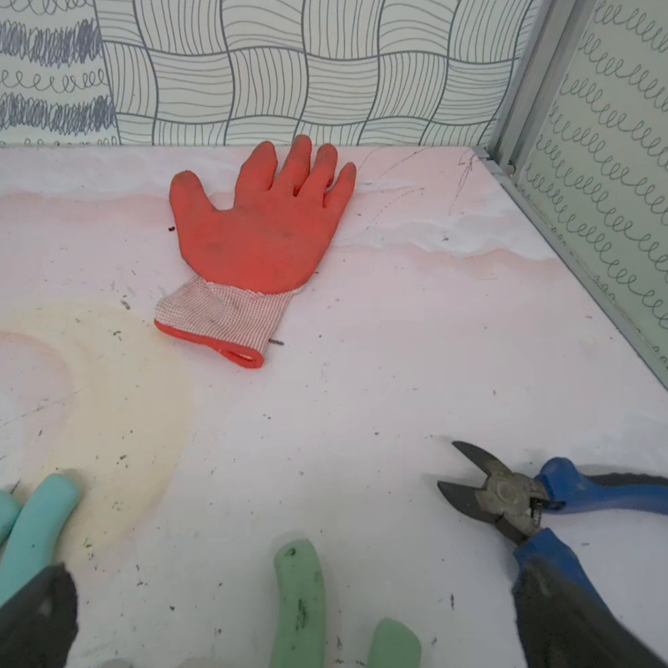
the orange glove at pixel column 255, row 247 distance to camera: 29 cm
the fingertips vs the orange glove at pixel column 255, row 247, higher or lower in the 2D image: Lower
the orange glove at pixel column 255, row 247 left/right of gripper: Left
